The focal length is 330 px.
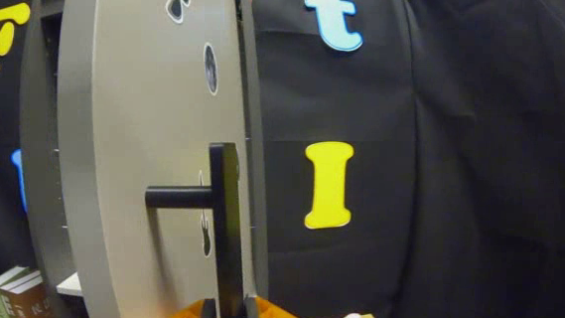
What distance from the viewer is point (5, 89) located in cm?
74.6

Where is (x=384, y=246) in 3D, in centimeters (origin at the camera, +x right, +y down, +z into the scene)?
(41.5, 39.1, 120.6)

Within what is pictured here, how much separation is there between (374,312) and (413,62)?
1199 mm

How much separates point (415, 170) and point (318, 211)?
0.444 metres

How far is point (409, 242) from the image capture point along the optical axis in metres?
1.237

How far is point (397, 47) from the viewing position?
120.3cm

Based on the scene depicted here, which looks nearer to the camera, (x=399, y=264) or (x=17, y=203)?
(x=17, y=203)

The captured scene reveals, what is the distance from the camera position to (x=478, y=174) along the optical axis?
3.161 ft

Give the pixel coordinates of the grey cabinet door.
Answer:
[131, 119]

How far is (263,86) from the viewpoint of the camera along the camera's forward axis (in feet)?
3.495

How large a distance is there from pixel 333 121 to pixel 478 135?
0.521 meters

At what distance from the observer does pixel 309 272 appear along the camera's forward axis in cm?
114.1

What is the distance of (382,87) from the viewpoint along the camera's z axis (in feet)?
3.879

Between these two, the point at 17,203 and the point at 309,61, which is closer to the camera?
the point at 17,203

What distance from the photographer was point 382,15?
46.90 inches

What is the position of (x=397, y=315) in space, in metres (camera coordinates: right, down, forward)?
(0.540, 0.776, 1.225)

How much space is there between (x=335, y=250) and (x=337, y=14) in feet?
3.340
